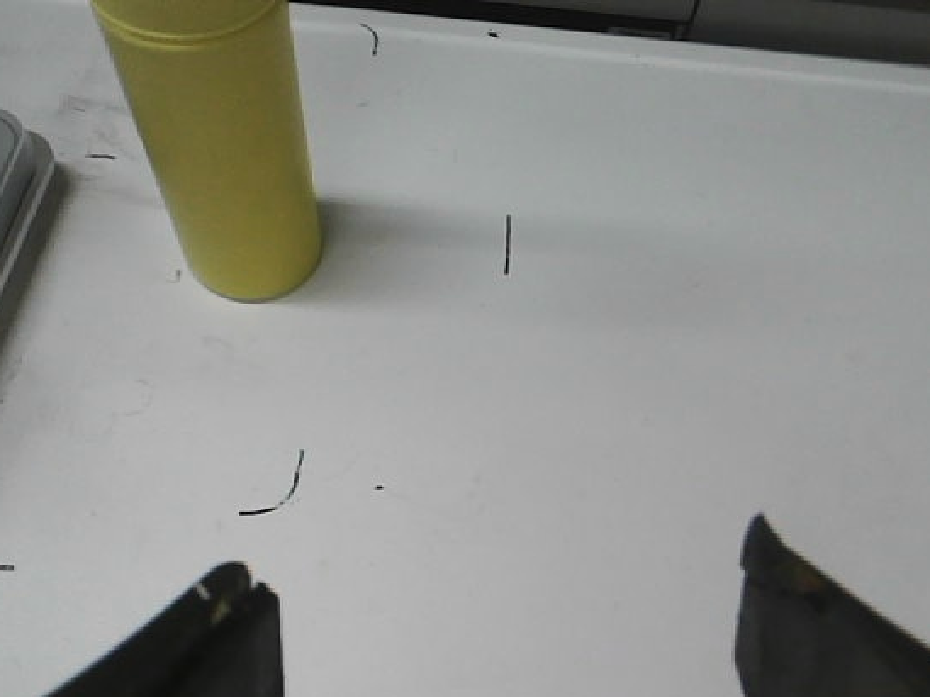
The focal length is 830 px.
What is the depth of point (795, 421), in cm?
38.5
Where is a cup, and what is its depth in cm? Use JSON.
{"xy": [204, 66], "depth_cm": 27.4}
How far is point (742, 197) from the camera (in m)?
0.453
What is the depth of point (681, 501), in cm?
36.1
